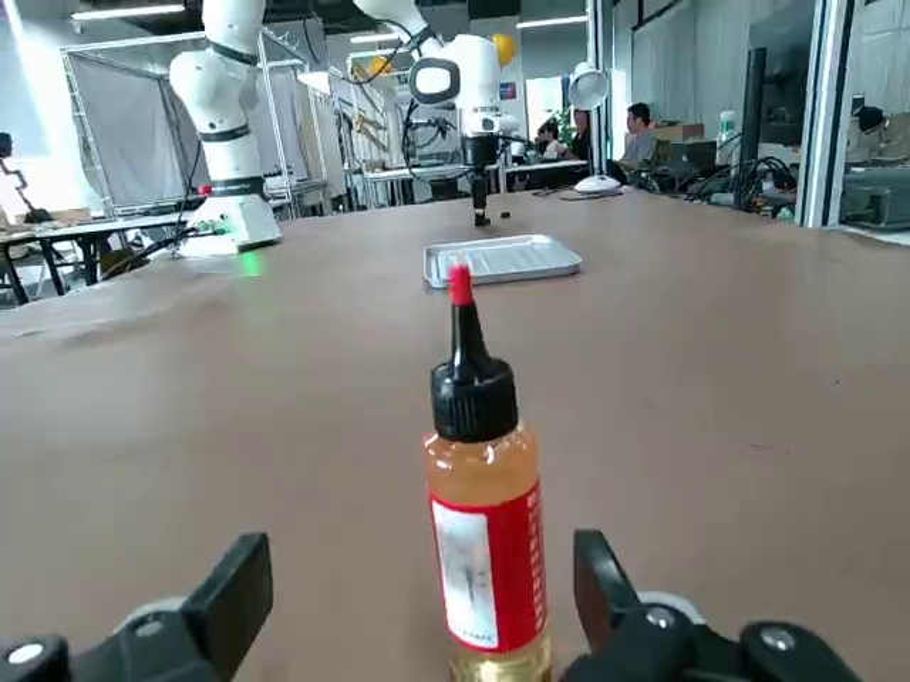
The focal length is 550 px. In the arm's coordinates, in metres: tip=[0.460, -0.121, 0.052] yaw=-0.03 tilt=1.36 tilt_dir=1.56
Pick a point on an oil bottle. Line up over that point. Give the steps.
Oil bottle: pixel (484, 512)
Going straight down, the gripper lands at: (426, 536)
Offset right in the image: about 0.017 m
Offset up in the image: about -0.010 m, after correcting for the viewing angle (in raw pixels, the point is above the landing spot)
Image right, in the arm's axes = (cos(yaw), sin(yaw)) = (cos(-0.03), sin(-0.03)) = (1.000, -0.030)
Image up, in the arm's axes = (-sin(yaw), cos(yaw)) = (0.030, 1.000)
Move = offset right * image right + offset up * image up = 0.017 * (1.000, -0.030) + (-0.010) * (0.030, 1.000) = (0.017, -0.011) m
New position = tip + move = (0.460, -0.121) + (0.017, -0.011) = (0.477, -0.132) m
Length of the move = sqrt(0.017^2 + (-0.011)^2) = 0.02025 m
Lined up to begin with (within 0.02 m)? 0.02025 >= 0.02, so no
